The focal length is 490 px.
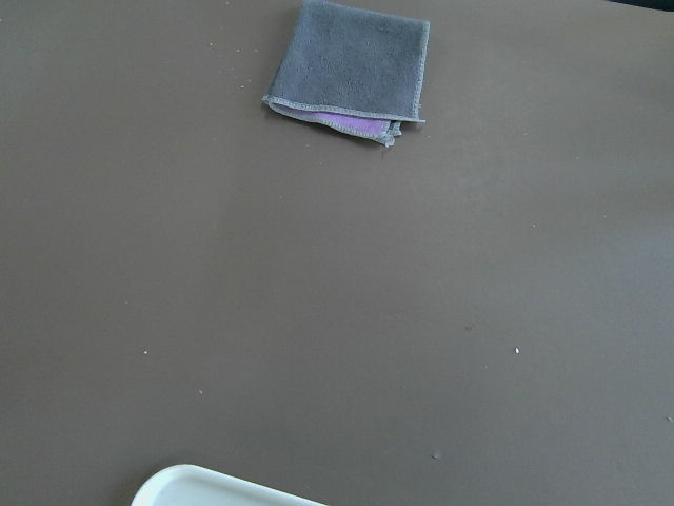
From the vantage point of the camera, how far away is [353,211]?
0.399m

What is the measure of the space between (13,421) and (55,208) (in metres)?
0.167

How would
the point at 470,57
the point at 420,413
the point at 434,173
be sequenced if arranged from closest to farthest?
the point at 420,413 < the point at 434,173 < the point at 470,57

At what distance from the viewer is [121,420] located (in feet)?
1.145

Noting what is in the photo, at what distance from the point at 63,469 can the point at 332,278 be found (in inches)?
9.15

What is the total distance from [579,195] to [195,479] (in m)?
0.365

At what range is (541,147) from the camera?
16.39 inches

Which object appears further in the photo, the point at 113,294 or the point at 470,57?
the point at 470,57

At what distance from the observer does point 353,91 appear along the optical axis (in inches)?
16.68

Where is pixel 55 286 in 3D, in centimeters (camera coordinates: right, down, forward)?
(-22.2, 2.7, 38.2)

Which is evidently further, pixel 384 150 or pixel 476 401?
pixel 384 150

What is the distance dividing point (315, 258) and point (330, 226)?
0.099 feet

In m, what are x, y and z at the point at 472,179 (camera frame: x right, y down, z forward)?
(0.112, -0.060, 0.407)

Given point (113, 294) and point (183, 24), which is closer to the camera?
point (113, 294)

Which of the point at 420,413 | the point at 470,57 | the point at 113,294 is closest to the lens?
the point at 420,413

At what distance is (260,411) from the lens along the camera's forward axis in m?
0.350

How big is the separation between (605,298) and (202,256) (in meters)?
0.315

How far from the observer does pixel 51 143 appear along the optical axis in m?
0.422

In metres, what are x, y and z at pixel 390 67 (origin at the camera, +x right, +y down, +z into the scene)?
(0.046, -0.162, 0.430)

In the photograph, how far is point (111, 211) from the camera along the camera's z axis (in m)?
0.401

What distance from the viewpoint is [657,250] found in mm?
386

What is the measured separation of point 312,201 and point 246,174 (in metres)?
0.061

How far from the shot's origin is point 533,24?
0.458 meters
